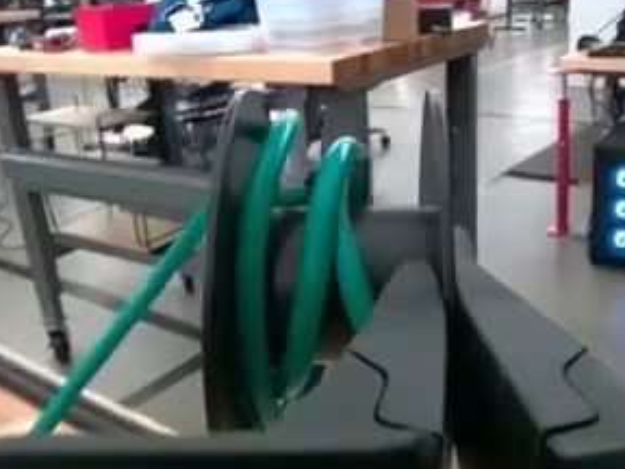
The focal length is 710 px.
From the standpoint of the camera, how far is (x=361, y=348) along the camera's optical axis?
2.97 inches

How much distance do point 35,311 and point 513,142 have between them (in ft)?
9.387

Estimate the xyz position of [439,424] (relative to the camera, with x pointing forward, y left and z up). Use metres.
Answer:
(0.062, -0.011, -0.016)

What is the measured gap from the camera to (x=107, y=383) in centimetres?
226.0

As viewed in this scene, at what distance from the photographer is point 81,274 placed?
3088mm

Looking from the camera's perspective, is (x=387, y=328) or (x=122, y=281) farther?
(x=122, y=281)

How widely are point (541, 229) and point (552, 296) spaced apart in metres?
0.640

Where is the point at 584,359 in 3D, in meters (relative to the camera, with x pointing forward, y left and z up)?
(0.072, -0.028, -0.013)

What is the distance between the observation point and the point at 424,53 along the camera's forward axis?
5.038 ft

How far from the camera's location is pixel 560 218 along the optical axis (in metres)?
2.916

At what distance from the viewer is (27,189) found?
213.9 cm

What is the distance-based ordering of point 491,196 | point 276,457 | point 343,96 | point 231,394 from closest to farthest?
1. point 276,457
2. point 231,394
3. point 343,96
4. point 491,196

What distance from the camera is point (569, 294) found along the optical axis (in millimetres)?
2455

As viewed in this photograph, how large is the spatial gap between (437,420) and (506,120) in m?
4.902

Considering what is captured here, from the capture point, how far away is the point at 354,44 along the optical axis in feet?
4.589

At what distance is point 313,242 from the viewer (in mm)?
110

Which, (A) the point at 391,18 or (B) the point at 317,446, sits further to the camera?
(A) the point at 391,18

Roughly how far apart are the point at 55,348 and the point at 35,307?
0.527m

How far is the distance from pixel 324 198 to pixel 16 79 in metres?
2.174

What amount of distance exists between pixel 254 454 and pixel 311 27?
135.4 centimetres

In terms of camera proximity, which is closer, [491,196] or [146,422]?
[146,422]

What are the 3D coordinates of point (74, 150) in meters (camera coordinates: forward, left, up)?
(2.112, 0.693, 0.250)

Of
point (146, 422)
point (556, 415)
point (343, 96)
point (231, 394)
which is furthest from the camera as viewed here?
point (343, 96)
